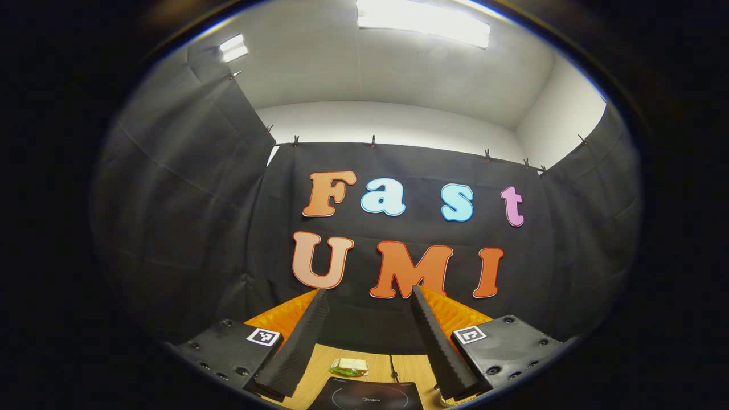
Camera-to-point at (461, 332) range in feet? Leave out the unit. 0.2
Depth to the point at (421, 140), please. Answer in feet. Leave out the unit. 6.7
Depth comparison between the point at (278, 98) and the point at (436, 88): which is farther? point at (278, 98)
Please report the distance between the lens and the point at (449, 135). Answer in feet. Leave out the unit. 6.7
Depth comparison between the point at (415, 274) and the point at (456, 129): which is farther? point at (456, 129)
